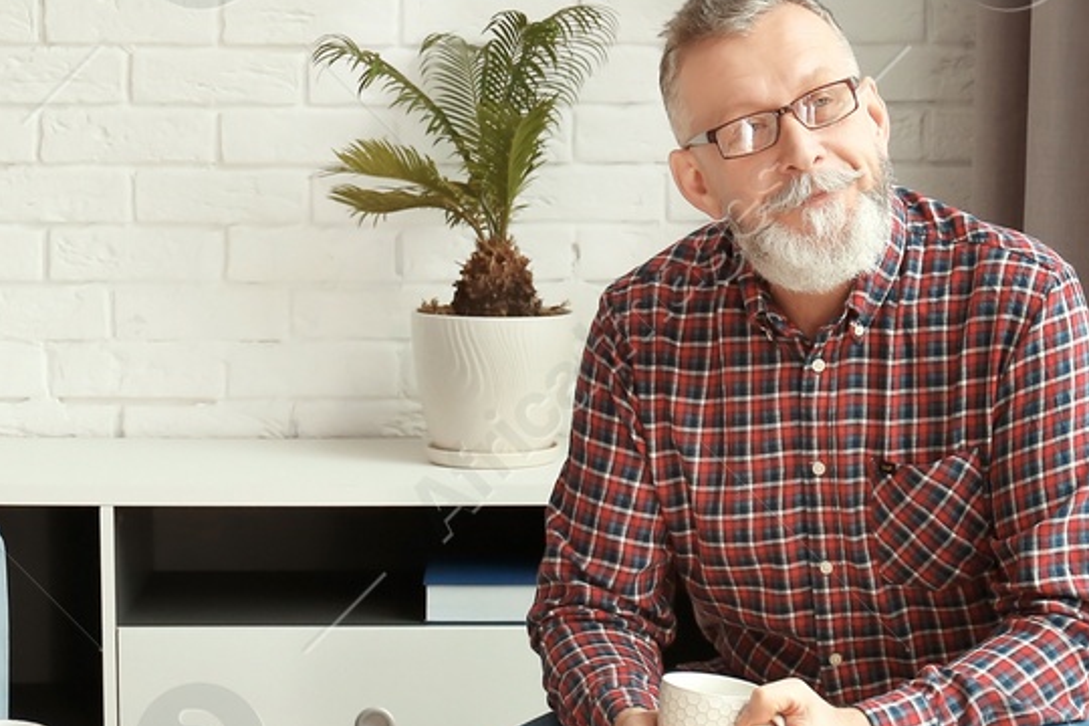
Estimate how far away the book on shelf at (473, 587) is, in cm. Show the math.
Edges: (425, 591), (535, 592)
Real span ≈ 12.9 cm
Span in pixels = sqrt((535 - 425)^2 + (592 - 591)^2) = 110 px
Focal length ≈ 2380 px
Distance = focal length * real span / span in pixels = 2380 * 12.9 / 110 = 279.1 cm
